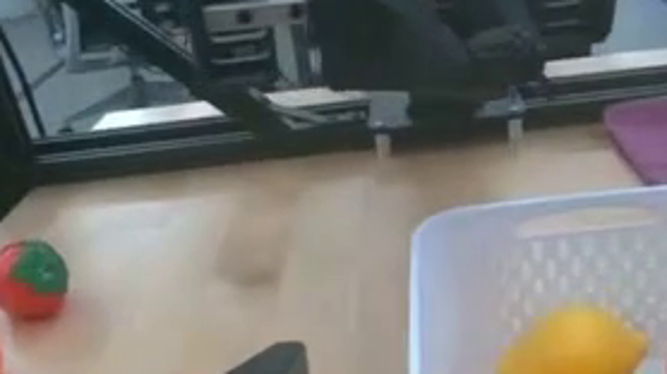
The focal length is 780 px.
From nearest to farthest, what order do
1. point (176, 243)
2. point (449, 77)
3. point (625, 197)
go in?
point (449, 77)
point (625, 197)
point (176, 243)

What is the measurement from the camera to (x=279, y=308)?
1.459 feet

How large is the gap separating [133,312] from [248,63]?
20.0cm

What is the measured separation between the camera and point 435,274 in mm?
324

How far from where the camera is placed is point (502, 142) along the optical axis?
61.3 centimetres

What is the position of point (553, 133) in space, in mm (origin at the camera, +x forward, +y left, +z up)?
(618, -177, 44)

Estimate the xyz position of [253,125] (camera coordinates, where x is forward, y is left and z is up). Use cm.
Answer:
(65.5, 6.2, 4.8)

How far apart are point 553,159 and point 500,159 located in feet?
0.131

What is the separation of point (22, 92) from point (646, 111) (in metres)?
0.501

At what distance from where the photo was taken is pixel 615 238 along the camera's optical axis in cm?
32.2

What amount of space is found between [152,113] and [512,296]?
503 mm

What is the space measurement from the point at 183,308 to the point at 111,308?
0.150ft

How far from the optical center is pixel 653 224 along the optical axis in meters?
0.319

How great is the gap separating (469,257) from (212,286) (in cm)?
20.1

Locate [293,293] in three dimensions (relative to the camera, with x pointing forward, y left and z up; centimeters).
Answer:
(45.6, 2.1, -6.2)

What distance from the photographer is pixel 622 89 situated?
2.085 ft

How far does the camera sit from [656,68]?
66.6 cm

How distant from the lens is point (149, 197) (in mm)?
623

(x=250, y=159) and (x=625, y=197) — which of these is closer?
(x=625, y=197)

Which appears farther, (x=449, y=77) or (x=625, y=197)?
(x=625, y=197)

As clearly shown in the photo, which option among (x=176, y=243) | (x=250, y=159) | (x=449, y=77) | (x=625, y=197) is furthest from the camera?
(x=250, y=159)

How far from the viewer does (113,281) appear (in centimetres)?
50.4

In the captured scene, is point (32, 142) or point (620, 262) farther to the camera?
point (32, 142)
